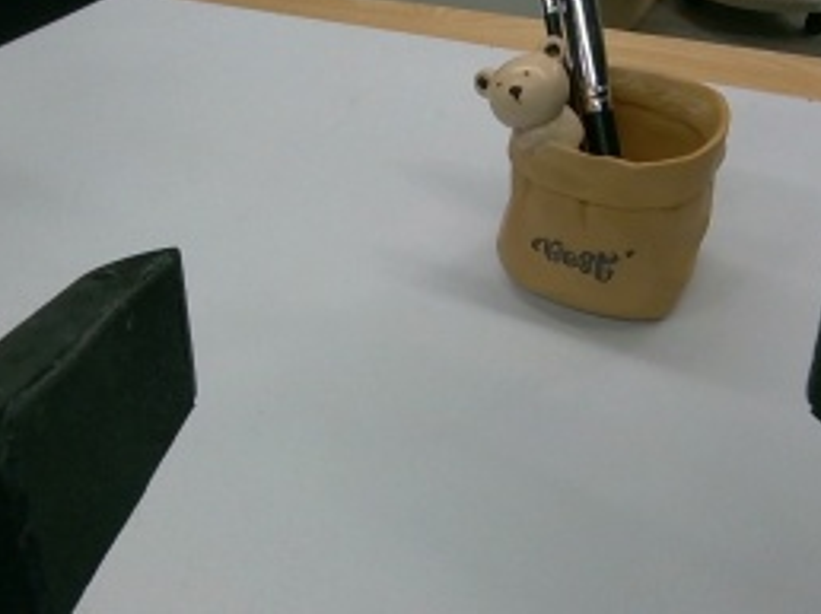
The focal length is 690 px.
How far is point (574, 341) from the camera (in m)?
0.267
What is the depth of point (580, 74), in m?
0.265
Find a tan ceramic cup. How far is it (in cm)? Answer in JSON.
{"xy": [606, 224], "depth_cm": 24.1}
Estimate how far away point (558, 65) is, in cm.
23.1
